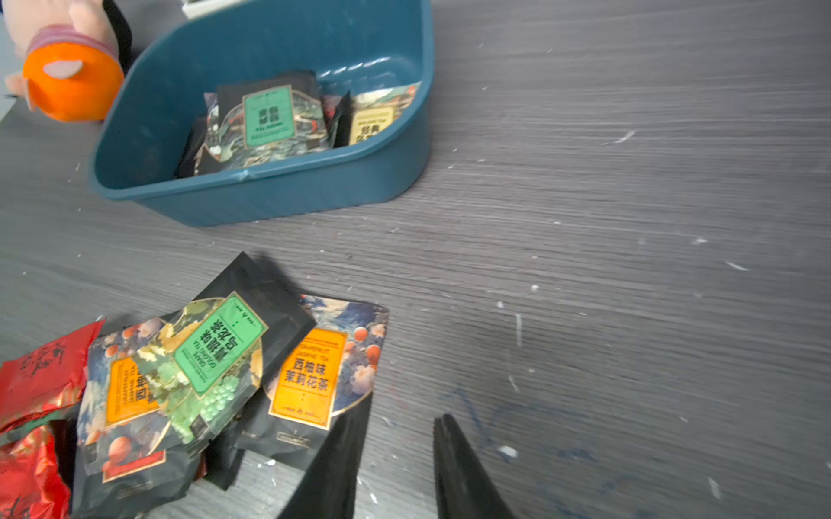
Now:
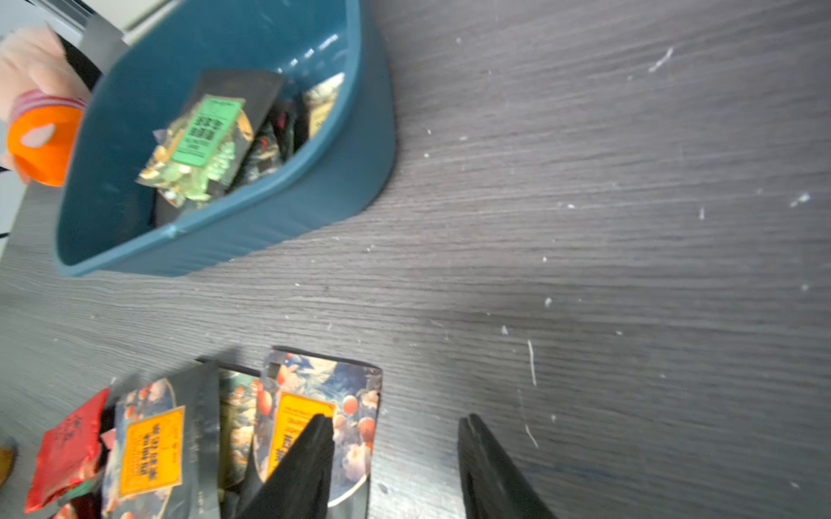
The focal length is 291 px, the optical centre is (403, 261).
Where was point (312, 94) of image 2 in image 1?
[357, 99]
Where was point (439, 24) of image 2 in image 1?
[471, 72]
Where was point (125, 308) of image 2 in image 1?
[123, 251]
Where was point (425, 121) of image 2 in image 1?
[452, 141]
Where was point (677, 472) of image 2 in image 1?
[612, 410]
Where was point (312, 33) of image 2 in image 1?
[365, 51]
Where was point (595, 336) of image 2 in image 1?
[565, 315]
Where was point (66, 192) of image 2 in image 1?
[108, 126]
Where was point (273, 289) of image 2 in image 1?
[296, 252]
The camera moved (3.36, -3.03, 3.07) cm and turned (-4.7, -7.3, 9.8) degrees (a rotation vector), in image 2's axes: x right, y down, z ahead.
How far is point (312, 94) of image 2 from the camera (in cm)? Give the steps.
Same point in image 1: (357, 99)
Lens distortion: small, but non-square pixels can throw off triangulation
Estimated depth ≈ 20.9 cm
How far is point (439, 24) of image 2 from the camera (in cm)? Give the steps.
Same point in image 1: (471, 72)
Lens distortion: small, but non-square pixels can throw off triangulation
Estimated depth ≈ 18.3 cm
